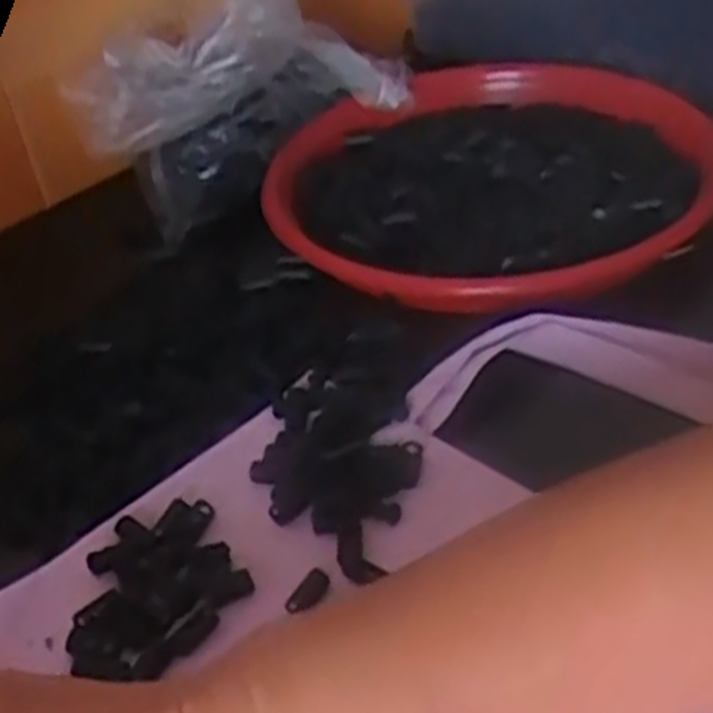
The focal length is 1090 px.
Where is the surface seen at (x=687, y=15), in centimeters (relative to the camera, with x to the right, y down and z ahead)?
(19.5, -20.1, 65.0)

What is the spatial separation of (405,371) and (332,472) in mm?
67

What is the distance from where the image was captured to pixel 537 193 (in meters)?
0.531

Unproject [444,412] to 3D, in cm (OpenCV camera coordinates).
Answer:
(3.7, 2.3, 45.4)

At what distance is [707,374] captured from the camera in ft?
1.457

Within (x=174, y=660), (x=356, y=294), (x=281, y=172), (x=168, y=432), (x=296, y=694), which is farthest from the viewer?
(x=281, y=172)

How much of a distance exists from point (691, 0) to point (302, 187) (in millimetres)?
253

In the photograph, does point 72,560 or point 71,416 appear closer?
point 72,560

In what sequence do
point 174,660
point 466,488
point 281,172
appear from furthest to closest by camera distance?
point 281,172 > point 466,488 > point 174,660

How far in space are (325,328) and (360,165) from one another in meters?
0.130

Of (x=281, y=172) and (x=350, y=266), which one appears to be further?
(x=281, y=172)

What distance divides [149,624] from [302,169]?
288mm

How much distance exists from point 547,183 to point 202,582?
0.265m

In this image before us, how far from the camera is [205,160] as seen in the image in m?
0.599

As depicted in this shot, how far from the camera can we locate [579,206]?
52.8cm

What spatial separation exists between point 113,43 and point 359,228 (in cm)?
17.9

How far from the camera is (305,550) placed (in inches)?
16.01

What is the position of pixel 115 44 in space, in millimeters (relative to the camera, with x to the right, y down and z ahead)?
(-130, -168, 606)

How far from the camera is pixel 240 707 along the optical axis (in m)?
0.275

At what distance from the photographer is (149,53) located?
590 mm

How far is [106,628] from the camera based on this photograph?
1.271ft

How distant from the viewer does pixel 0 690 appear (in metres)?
0.291
